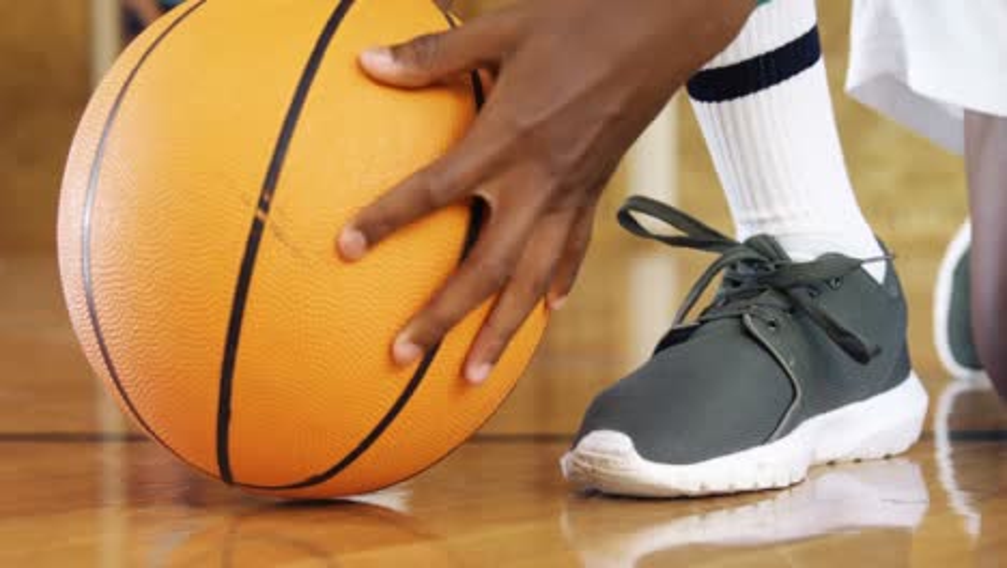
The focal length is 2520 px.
distance from the gray sneaker at (756, 377) to the white rubber sole at (762, 461) ... 0.05 metres
